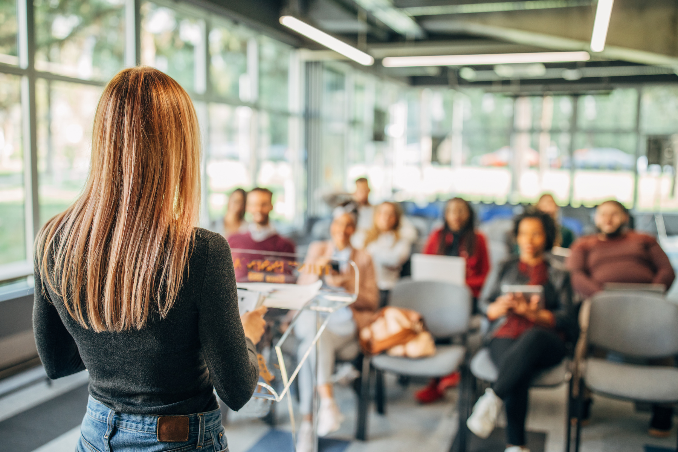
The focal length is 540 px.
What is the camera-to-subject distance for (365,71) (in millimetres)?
10875

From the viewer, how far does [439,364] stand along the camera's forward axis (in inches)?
123

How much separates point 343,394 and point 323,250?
1.11 meters

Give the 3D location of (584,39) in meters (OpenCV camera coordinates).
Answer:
(3.61, -2.75, 7.93)

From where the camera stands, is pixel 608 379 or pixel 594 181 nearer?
pixel 608 379

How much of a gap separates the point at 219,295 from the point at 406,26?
9.54 m

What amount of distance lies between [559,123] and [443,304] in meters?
10.9

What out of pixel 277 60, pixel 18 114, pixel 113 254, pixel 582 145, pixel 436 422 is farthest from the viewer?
pixel 582 145

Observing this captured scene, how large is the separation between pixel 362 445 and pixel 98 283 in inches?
98.8

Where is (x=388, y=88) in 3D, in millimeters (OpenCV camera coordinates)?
(1162, -3255, 12727)

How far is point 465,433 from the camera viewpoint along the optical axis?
308 centimetres

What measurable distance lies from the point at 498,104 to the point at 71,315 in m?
13.5

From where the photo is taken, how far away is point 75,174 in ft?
16.0

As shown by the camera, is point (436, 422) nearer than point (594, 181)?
Yes

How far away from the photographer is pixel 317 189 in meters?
9.19

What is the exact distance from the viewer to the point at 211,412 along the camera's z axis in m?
1.18

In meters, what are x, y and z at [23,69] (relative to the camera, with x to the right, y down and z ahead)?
(-2.43, -1.21, 4.15)

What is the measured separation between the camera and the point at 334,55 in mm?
7867

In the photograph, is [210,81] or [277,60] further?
[277,60]

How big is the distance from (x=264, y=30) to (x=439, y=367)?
18.2 ft

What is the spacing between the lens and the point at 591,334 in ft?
10.6

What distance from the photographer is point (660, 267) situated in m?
4.06

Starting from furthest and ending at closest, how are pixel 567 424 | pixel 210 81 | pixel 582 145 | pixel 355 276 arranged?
1. pixel 582 145
2. pixel 210 81
3. pixel 567 424
4. pixel 355 276
